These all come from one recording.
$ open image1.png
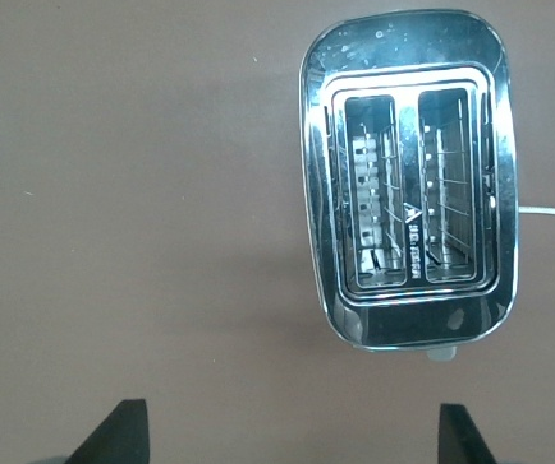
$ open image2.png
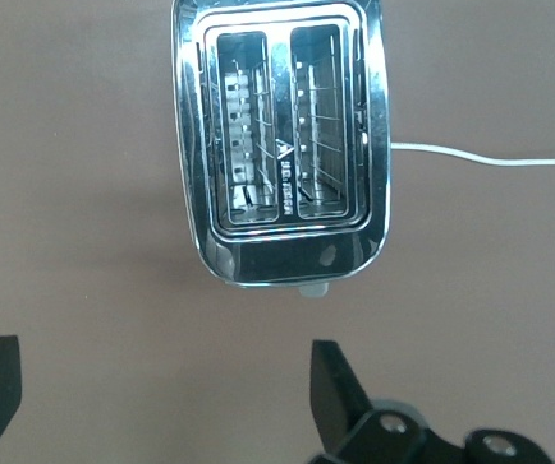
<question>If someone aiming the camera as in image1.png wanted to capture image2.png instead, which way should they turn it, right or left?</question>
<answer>right</answer>
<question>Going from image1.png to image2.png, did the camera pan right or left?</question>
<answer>right</answer>
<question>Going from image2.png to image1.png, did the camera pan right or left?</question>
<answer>left</answer>
